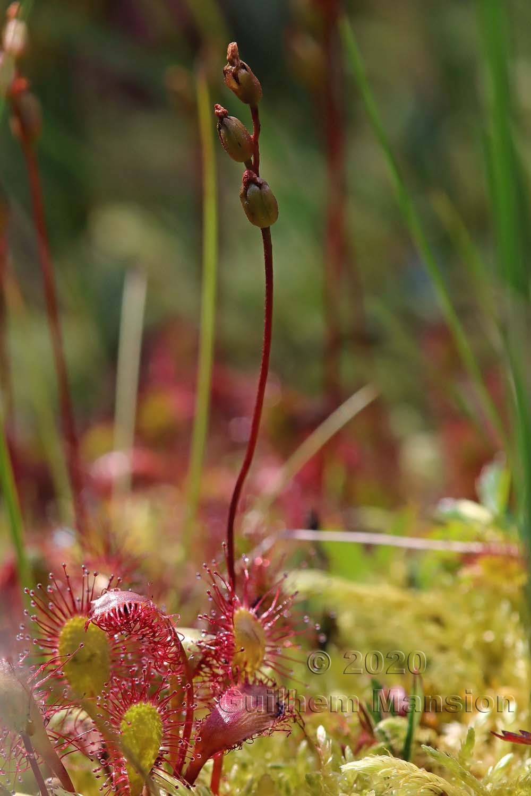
**What would you say the width of the thin grass stalk at 205,297 is?**
0.002 meters

**Estimate the actual length of the seed pod cluster at 246,141.**
0.018 meters

